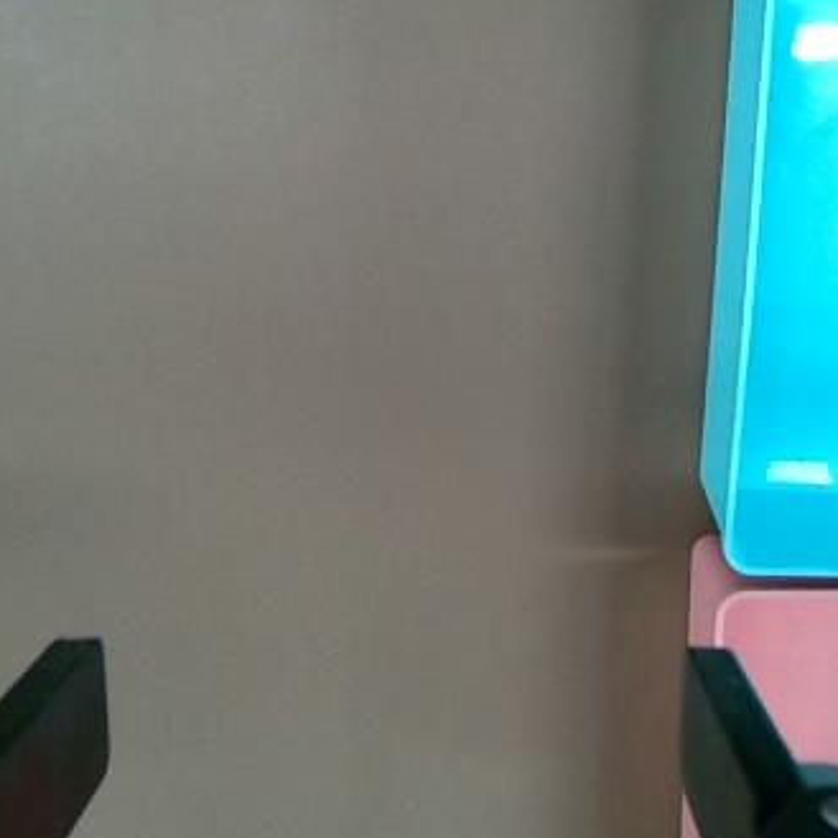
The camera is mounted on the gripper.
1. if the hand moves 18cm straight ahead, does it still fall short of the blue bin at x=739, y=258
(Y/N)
Y
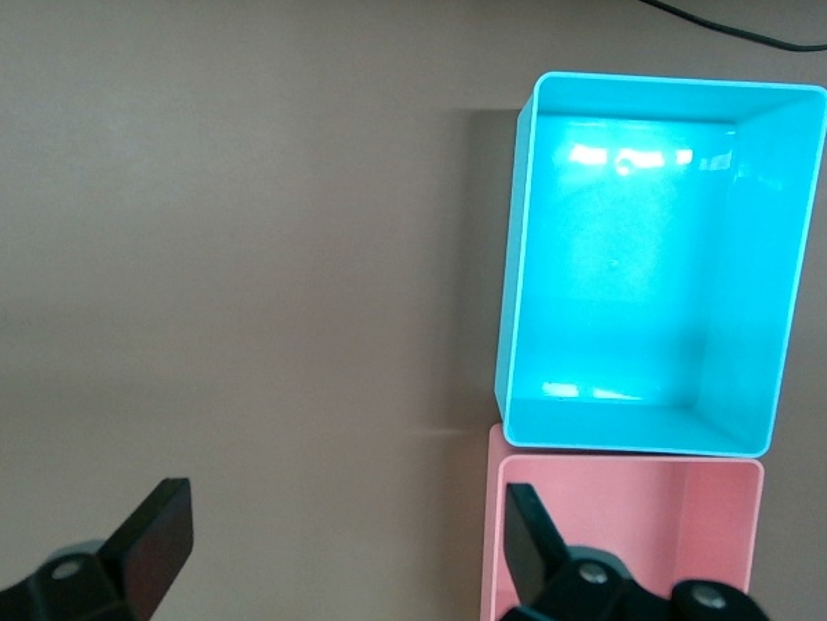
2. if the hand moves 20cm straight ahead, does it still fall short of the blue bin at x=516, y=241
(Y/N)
Y
